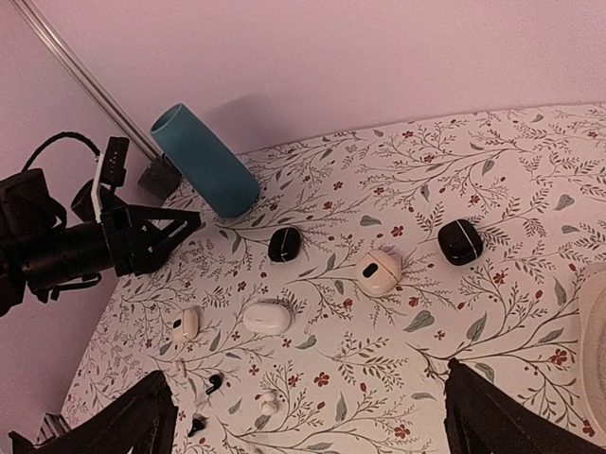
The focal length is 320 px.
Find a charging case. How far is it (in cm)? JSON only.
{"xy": [377, 270], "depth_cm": 34.7}
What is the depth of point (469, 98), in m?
0.445
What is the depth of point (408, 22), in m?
0.381
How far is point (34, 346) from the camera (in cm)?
51.3
